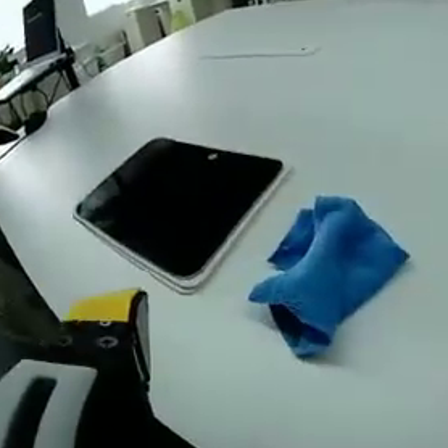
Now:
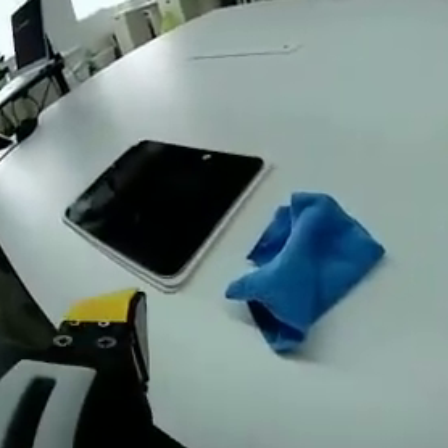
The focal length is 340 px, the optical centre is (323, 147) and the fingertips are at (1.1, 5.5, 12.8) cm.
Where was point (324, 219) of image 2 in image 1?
[350, 224]
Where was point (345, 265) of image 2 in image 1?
[369, 269]
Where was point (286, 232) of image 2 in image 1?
[308, 236]
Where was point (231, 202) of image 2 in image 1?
[250, 203]
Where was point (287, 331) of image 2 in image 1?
[313, 335]
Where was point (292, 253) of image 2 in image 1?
[319, 257]
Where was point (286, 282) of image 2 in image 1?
[313, 287]
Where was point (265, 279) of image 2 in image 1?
[293, 283]
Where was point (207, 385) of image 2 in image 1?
[225, 389]
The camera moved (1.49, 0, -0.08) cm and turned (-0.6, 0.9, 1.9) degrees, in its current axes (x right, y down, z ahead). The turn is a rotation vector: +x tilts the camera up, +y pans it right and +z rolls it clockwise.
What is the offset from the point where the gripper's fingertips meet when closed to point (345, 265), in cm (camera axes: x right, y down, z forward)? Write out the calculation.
In image 1: (369, 269)
Lens distortion: too large to triangulate
Depth ~ 22.1 cm
Right of the camera ~ 1.5 cm
Down from the camera ~ 8.0 cm
Offset = (right, down, depth) - fingertips = (1.5, 8.0, 22.1) - (1.1, 5.5, 12.8) = (0.4, 2.5, 9.3) cm
Between the fingers? no
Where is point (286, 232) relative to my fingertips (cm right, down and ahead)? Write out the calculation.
In image 1: (308, 236)
Lens distortion: small
Corrected for the turn = (308, 236) rotated by (0.6, -0.9, -1.9) degrees = (306, 233)
Disparity in x = 306 - 286 = 20 px
Pixels from centre = 306 - 323 = -17 px
Depth = (focal length * move right - pixels from centre * move ahead) / disparity = (340 * 1.49 - (-17) * (-0.08)) / 20 = (506.6 - 1.36) / 20 = 505.24 / 20 = 25.3 cm
Right of the camera ~ -2.9 cm
Down from the camera ~ 6.5 cm
Offset = (right, down, depth) - fingertips = (-2.9, 6.5, 25.3) - (1.1, 5.5, 12.8) = (-4.0, 1.0, 12.5) cm
Between the fingers? no
